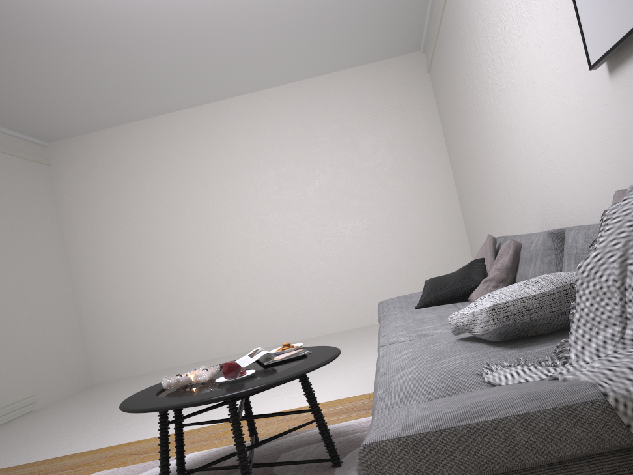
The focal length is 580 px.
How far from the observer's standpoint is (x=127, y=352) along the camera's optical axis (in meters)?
7.53

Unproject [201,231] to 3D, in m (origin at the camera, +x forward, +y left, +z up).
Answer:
(7.46, 1.47, 0.08)

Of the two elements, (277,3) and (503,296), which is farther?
(277,3)

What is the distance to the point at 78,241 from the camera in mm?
7653

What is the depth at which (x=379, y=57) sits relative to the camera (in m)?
7.12

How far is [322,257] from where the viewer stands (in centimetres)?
727

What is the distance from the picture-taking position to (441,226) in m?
7.10

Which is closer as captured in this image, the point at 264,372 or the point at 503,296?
the point at 503,296

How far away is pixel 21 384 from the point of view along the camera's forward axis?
621 cm

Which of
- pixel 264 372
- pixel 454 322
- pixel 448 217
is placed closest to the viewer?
pixel 454 322

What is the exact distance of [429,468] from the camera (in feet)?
3.06

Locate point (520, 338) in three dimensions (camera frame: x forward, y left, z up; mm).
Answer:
(1782, -637, -316)

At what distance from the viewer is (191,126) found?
7.52 metres

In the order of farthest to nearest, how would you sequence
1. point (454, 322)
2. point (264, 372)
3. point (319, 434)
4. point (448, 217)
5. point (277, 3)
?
1. point (448, 217)
2. point (277, 3)
3. point (319, 434)
4. point (264, 372)
5. point (454, 322)

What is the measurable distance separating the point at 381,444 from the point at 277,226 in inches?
253

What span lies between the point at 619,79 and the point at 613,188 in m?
0.50

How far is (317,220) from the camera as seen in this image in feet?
23.9

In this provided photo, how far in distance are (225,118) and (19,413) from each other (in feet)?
13.4

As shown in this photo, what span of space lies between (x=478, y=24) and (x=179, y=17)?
8.43 feet

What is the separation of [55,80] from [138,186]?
1980 millimetres

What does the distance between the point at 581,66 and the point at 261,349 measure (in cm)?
195

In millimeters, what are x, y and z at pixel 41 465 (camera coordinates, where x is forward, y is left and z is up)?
(3591, 1681, -1395)

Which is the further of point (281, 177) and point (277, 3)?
point (281, 177)
